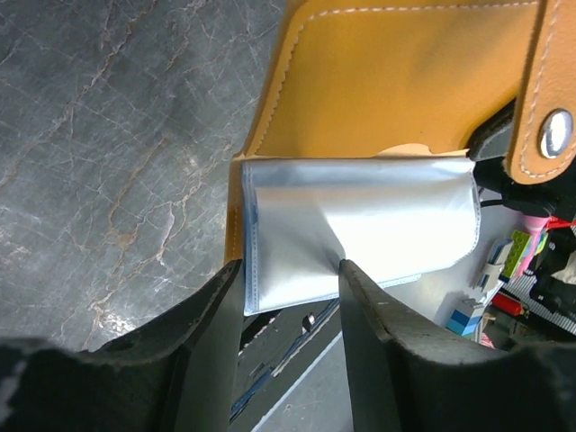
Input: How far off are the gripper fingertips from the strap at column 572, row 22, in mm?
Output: 109 mm
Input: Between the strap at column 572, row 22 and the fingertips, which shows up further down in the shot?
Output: the fingertips
